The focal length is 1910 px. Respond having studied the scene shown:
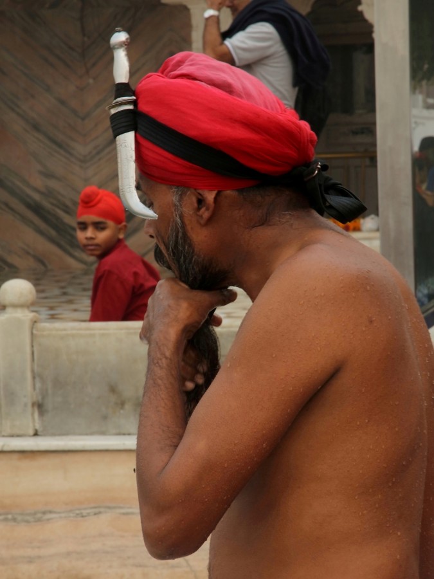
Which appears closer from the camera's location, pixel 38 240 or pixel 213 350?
pixel 213 350

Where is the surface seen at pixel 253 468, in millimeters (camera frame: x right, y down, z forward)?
(60, 299, 3182)

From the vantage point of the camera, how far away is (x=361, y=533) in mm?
3285

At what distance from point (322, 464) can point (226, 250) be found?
547 millimetres

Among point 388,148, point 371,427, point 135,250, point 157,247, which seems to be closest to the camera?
point 371,427

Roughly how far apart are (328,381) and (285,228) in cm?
41

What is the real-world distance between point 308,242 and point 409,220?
531 cm

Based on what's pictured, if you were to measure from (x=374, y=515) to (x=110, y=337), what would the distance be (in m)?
6.45

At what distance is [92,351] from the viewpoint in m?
9.75

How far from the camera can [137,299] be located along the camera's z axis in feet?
34.8

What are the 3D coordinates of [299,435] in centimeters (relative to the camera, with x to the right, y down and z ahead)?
(14, 25, 329)

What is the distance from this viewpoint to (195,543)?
10.8 feet

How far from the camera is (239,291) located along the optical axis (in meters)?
13.4

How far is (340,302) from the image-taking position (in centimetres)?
318

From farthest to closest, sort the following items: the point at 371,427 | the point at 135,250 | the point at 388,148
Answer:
the point at 135,250 > the point at 388,148 > the point at 371,427

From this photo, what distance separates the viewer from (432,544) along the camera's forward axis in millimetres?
3652

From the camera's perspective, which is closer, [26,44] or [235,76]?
[235,76]

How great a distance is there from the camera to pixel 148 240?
21.5 metres

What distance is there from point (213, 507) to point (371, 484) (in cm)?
28

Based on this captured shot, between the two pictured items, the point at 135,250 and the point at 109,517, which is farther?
the point at 135,250

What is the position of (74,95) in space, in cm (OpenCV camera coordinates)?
(-165, -224, 2208)

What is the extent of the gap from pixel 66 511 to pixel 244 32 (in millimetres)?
3766

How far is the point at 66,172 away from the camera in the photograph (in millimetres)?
22172
